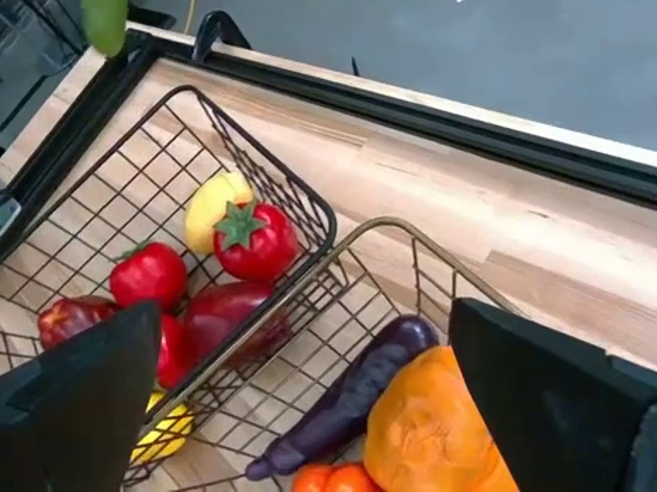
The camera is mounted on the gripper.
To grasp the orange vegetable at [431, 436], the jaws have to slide right.
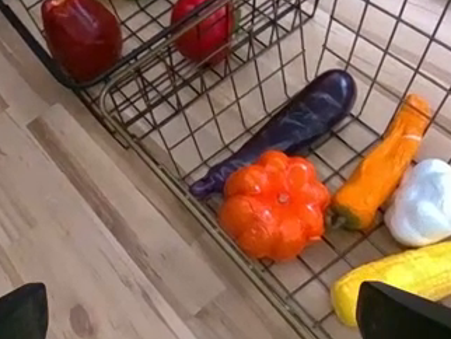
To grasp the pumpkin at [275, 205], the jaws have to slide right.
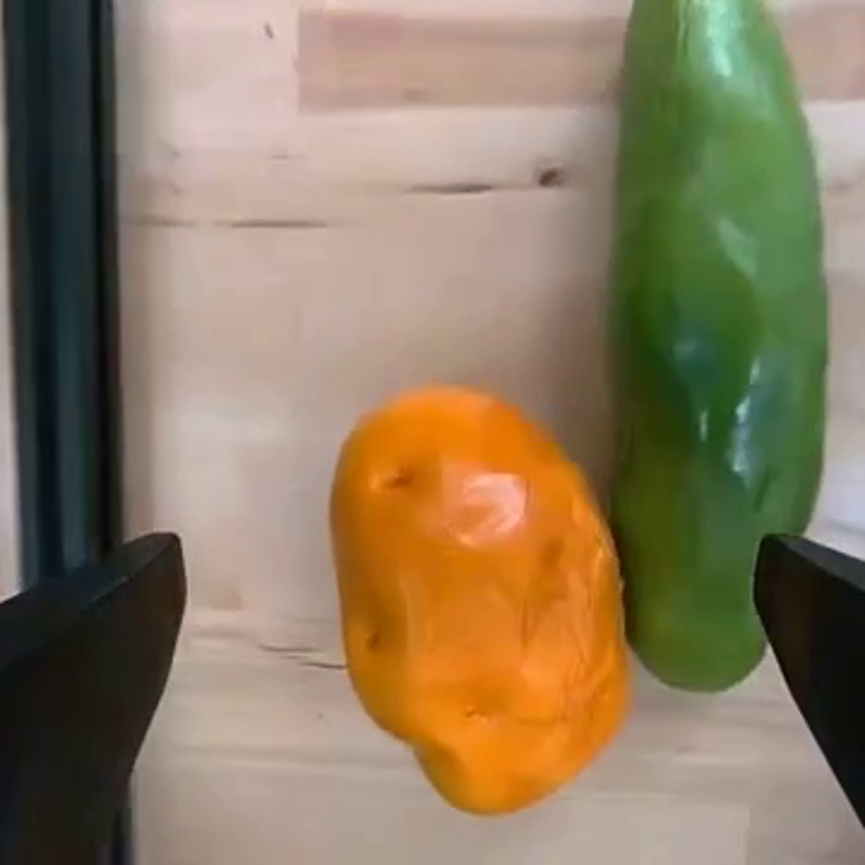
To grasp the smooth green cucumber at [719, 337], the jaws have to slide right.
